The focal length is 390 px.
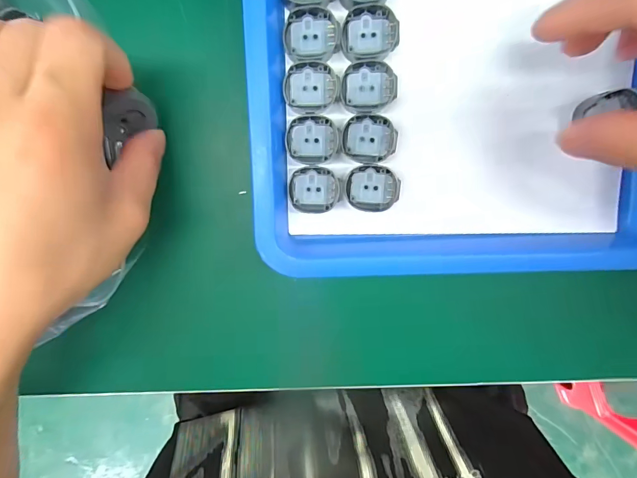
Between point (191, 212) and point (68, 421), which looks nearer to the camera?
point (191, 212)

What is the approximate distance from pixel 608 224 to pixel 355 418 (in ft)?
0.645

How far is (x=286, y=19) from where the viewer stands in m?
0.192

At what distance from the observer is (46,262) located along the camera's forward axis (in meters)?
0.140

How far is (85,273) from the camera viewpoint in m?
0.153

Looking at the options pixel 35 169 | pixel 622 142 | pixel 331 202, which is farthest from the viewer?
pixel 331 202

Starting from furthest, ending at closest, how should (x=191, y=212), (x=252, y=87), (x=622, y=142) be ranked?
1. (x=191, y=212)
2. (x=252, y=87)
3. (x=622, y=142)

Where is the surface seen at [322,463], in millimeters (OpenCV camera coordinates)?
(2, 141, 248)

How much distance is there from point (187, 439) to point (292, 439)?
0.067 meters

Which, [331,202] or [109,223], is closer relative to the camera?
[109,223]

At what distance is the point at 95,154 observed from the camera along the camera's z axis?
0.144 meters

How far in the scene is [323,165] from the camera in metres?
0.206

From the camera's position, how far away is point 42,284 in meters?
0.140

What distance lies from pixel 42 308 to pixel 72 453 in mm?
1210

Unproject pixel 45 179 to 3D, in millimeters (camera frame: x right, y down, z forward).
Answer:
(-96, -21, 131)

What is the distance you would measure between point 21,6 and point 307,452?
0.308 metres

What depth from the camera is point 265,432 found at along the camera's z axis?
25.9cm

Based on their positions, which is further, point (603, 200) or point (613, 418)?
point (613, 418)

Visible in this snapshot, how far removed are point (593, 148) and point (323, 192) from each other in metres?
0.120

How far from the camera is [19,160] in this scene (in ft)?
0.414

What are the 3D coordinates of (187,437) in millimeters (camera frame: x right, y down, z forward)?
(-83, 125, 245)

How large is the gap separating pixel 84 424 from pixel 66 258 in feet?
3.896

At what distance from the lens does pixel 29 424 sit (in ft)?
3.313
